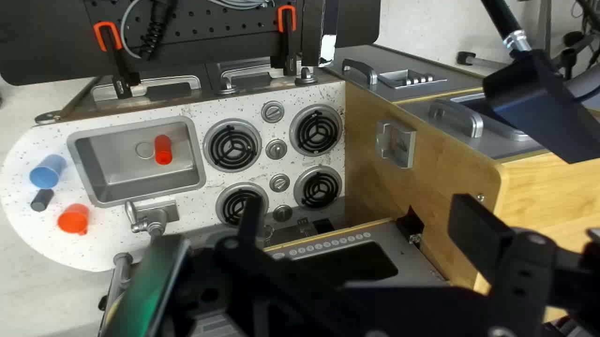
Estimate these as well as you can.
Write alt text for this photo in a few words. Overhead view of a toy-like kitchen with sink and stove
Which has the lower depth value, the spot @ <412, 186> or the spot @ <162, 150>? The spot @ <412, 186>
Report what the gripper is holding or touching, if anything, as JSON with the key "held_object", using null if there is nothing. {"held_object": null}
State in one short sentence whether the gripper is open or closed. The gripper is open.
